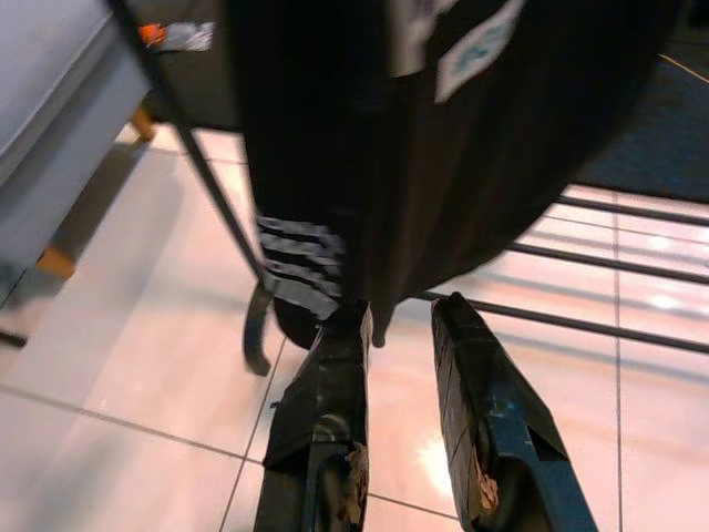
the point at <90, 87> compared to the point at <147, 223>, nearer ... the point at <90, 87>
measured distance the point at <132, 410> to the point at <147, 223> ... 35.4cm
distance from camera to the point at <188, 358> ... 75.0cm
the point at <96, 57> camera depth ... 67.6cm
